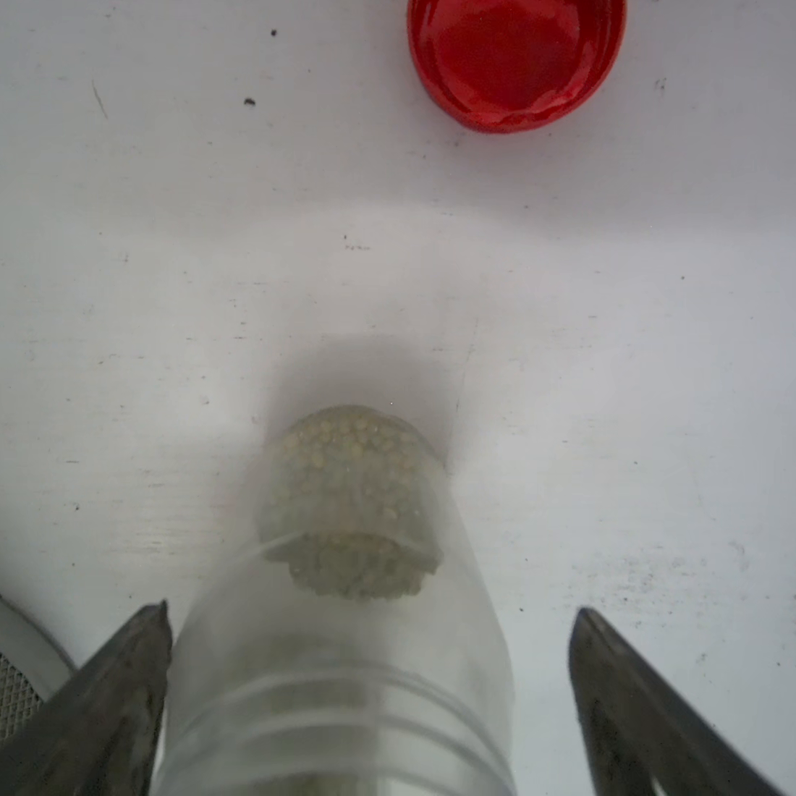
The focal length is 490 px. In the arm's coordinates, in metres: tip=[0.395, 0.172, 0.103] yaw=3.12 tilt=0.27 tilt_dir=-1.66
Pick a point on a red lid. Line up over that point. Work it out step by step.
Red lid: at (516, 24)
Going straight down, the gripper lands at: (366, 448)
Error right in the picture: about 0.048 m
Error up in the picture: about 0.137 m
Picture right, in the arm's axes = (cos(yaw), sin(yaw)) = (cos(3.12), sin(3.12)) = (-1.000, 0.022)
Picture up, in the arm's axes = (-sin(yaw), cos(yaw)) = (-0.022, -1.000)
Move = error right * picture right + error up * picture up = 0.048 * (-1.000, 0.022) + 0.137 * (-0.022, -1.000) = (-0.051, -0.136) m
Target = tip + move = (0.395, 0.172) + (-0.051, -0.136) = (0.344, 0.036) m
Distance to move = sqrt((-0.051)^2 + (-0.136)^2) = 0.145 m
Already lined up (within 0.02 m)? 0.145 >= 0.02, so no
